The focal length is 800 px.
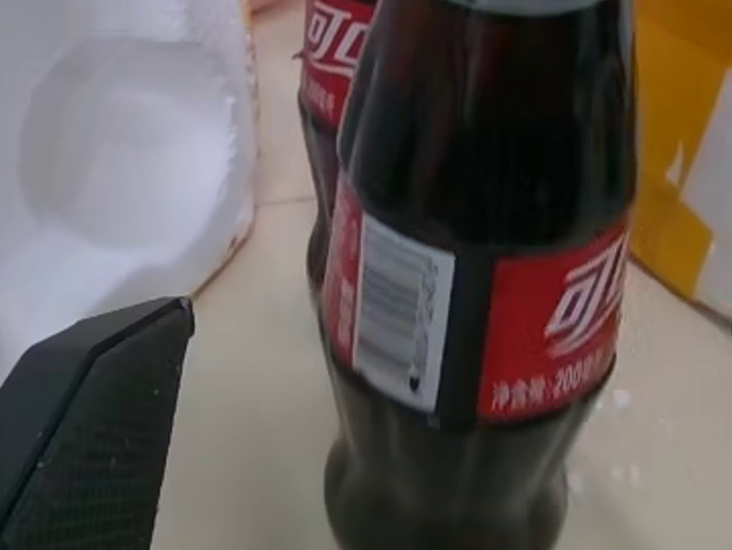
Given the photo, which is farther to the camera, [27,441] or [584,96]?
[584,96]

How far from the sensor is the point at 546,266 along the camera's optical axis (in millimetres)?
115

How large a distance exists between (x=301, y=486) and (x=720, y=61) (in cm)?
15.9

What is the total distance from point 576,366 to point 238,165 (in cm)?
16.3

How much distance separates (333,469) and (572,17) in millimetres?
128

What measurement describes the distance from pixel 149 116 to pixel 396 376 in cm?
14.1

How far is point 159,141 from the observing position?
0.243 metres

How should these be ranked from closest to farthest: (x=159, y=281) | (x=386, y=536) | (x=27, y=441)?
(x=27, y=441) → (x=386, y=536) → (x=159, y=281)

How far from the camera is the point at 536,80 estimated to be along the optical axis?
10.6cm

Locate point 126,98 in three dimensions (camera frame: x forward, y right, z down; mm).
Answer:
(228, -67, -50)

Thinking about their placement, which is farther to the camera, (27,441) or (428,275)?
(428,275)

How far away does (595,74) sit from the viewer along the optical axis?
0.107 m

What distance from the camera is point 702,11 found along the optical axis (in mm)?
206

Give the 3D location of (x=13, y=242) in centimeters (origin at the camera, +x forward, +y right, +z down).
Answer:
(20.6, -8.9, -0.8)

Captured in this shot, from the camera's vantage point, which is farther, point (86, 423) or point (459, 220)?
point (459, 220)

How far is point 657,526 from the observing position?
20.9cm

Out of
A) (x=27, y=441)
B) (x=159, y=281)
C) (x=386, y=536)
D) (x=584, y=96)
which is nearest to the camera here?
(x=27, y=441)

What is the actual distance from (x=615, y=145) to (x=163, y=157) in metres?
0.165

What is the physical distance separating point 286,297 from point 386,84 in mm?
165

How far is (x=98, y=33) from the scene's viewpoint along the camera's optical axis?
20.9 cm

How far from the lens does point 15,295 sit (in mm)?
208

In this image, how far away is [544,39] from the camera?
0.341ft

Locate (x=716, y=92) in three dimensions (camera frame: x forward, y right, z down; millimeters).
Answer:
(211, 95, -49)
